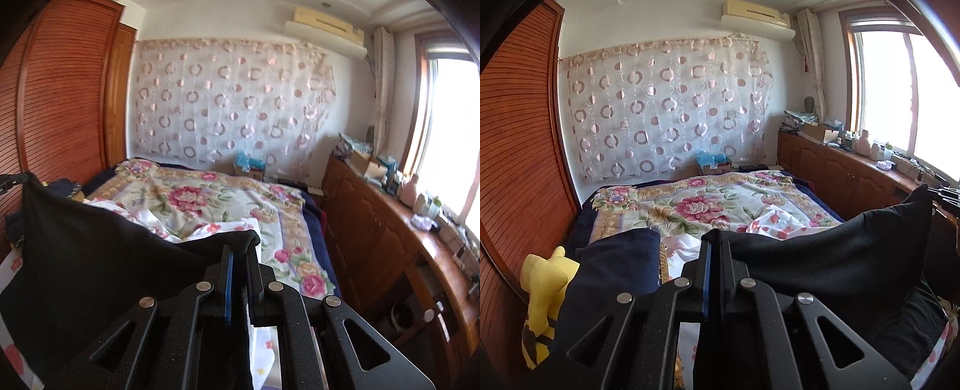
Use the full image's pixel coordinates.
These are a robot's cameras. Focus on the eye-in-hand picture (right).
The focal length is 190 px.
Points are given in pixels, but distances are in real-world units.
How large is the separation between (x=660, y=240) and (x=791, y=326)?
9.90 inches

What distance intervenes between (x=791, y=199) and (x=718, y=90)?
4.365 ft

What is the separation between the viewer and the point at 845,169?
1260 mm

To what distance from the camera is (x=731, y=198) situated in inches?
42.51

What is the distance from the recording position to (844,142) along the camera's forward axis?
1427 mm

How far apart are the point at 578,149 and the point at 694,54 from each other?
153.6cm

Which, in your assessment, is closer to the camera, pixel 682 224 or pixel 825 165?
pixel 682 224

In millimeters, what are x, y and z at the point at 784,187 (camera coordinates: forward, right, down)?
(1189, 463, -100)

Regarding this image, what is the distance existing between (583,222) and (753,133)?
5.964 feet

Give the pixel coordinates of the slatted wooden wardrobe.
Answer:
[519,149]

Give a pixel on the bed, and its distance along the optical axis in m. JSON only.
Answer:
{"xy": [708, 204], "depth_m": 1.034}

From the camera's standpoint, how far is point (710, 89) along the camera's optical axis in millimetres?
1615

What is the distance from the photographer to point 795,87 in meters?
1.81

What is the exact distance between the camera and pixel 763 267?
16.7 centimetres

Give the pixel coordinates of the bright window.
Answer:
[900,89]

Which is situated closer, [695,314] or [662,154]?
[695,314]

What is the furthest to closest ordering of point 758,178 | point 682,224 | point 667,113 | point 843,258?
point 667,113 → point 758,178 → point 682,224 → point 843,258

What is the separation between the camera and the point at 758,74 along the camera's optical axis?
162.3cm

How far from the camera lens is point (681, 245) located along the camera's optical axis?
2.195 feet

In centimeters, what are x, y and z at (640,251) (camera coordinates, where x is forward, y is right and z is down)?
(23.8, -10.4, 6.8)
